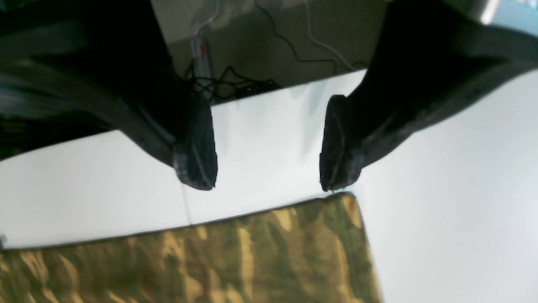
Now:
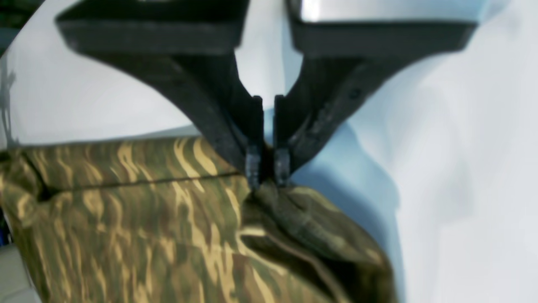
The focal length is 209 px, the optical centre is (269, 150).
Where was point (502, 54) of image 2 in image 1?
[453, 288]
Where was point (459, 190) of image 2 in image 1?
out of view
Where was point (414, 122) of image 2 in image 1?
out of view
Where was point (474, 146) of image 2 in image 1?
out of view
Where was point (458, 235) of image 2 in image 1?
out of view
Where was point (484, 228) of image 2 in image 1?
out of view
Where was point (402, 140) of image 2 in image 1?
out of view
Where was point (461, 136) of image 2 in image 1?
out of view
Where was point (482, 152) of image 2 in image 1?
out of view
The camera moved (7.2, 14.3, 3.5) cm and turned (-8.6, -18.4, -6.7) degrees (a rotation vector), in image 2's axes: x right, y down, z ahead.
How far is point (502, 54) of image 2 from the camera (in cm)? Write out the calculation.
In image 1: (453, 288)
Lens distortion: too large to triangulate
Estimated depth ≈ 9.8 cm
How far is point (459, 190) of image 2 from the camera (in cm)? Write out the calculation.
In image 1: out of view, so can't triangulate
Estimated depth ≈ 11.4 cm
